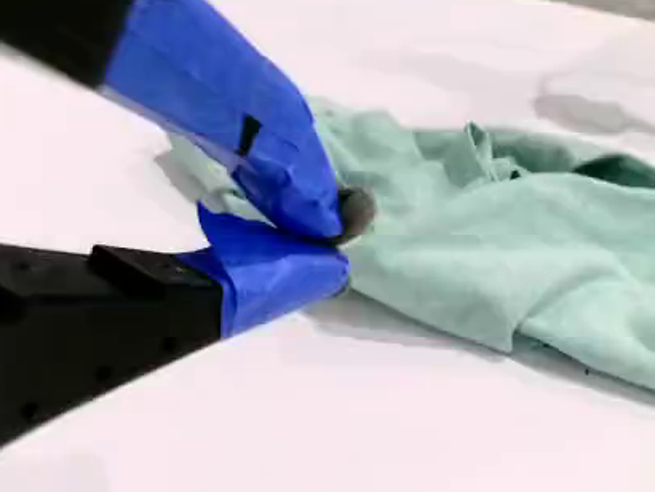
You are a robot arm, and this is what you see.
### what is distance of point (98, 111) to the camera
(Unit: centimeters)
39.0 centimeters

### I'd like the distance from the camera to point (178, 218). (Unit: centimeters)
29.8 centimeters

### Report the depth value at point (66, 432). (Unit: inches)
8.0 inches

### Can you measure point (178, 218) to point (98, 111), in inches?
5.0 inches

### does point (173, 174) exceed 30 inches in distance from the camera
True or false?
false

